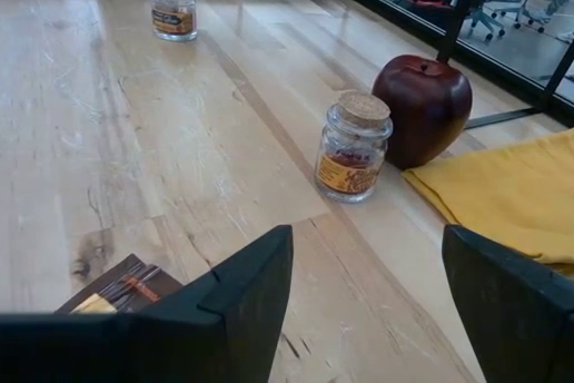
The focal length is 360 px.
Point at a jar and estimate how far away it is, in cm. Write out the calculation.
Pixel: (354, 146)
Opposite edges: (340, 199), (366, 93)
Span in the image = sqrt((366 - 340)**2 + (199 - 93)**2) = 109 px
Actual span ~ 6.6 cm
Depth = focal length * actual span / span in the image = 360 * 6.6 / 109 = 21.8 cm
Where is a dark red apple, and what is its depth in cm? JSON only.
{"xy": [425, 108], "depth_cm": 22.3}
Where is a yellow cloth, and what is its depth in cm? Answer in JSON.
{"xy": [551, 194], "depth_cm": 27.0}
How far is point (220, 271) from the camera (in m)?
0.074
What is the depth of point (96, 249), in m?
0.168
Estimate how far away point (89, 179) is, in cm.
20.0
